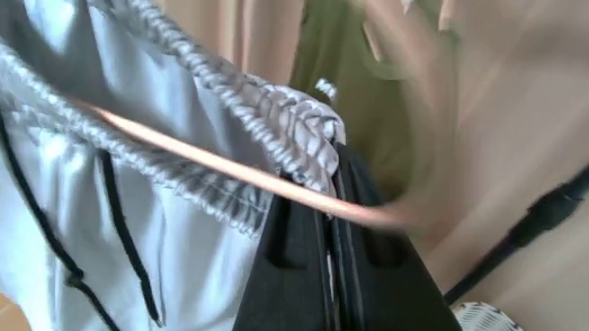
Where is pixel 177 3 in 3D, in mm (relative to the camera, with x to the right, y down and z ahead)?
(-233, -321, 727)

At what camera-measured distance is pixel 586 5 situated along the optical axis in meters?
0.486

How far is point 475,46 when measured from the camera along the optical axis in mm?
582

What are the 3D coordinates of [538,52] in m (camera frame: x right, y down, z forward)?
(0.368, -0.171, 0.548)

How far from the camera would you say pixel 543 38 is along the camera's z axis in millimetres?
534

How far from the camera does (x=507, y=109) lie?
0.629 metres

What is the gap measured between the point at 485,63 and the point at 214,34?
53.6 centimetres

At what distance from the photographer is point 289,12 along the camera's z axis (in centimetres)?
69.2

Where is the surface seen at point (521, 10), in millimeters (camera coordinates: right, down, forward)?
(327, -223, 523)

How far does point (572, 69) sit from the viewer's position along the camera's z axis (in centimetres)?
54.4

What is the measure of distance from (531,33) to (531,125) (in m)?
0.168

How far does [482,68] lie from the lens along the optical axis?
59.9 cm

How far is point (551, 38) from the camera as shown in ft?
1.738

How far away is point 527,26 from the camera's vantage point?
533 millimetres

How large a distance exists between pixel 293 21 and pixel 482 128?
410mm
